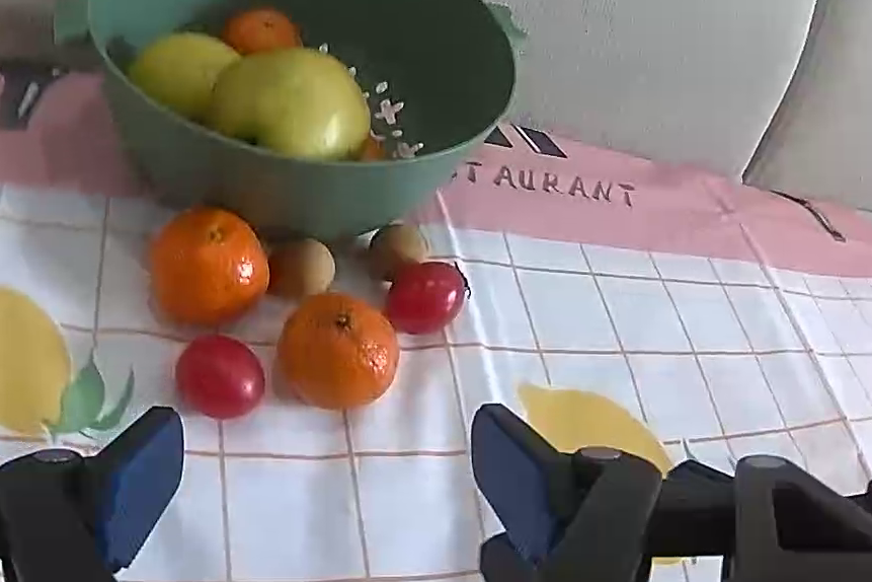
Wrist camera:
With y measured upward from the image's bottom edge, which of the red tomato near <218, 371> or the orange fruit near <207, 257> comes first when sorting by y ascending?
The red tomato
Would nudging the camera leftward bring the orange fruit near <207, 257> closer to the middle of the view?
Yes
